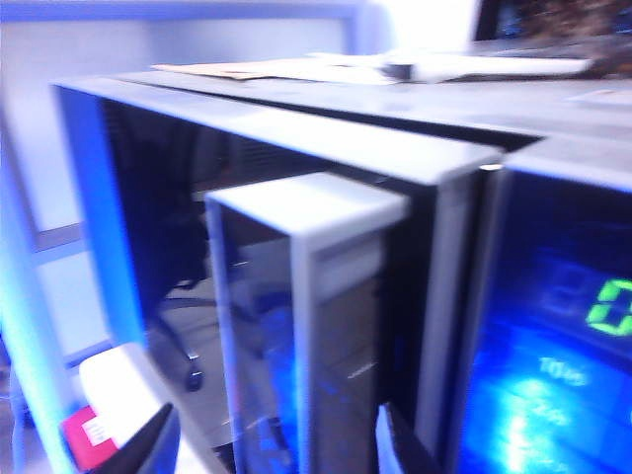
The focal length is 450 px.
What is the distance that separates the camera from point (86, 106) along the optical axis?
0.34 m

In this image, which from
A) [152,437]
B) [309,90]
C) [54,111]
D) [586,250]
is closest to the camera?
[152,437]

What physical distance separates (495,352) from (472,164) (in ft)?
0.19

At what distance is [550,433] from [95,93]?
0.29 m

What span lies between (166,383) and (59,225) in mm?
269

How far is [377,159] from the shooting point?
0.390 feet

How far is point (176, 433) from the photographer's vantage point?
0.10m

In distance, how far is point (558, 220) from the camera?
0.11m

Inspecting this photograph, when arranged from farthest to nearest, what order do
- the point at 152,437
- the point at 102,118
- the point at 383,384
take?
1. the point at 102,118
2. the point at 383,384
3. the point at 152,437

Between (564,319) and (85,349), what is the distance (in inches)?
24.02

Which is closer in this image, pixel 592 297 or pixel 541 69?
pixel 592 297

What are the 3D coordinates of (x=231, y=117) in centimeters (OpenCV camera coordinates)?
(-3.6, -4.8, 18.1)

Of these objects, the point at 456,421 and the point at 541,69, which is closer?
the point at 456,421

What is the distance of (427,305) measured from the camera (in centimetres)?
12.3

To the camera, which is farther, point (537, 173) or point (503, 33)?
point (503, 33)

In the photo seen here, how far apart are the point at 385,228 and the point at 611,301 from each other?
5.5 cm

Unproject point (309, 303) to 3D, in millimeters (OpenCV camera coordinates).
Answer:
(-3, 16, 104)

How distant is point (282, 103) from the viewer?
0.693 feet

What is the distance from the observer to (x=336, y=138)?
14.2 cm

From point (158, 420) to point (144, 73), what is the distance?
1.104 ft

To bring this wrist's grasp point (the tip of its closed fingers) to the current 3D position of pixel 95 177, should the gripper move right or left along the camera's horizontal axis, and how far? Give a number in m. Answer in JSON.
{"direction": "left", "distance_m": 0.173}

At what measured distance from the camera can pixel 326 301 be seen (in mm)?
109

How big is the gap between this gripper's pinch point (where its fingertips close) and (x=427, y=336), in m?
0.05

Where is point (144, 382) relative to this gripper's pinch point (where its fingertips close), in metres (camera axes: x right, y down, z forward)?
(-0.154, 0.098, 0.319)

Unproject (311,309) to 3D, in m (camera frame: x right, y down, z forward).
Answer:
(-0.002, 0.017, 0.106)

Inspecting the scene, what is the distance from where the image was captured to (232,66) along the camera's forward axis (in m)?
0.39

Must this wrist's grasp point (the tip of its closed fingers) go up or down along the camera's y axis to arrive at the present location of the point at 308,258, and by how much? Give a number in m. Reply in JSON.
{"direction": "up", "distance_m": 0.032}
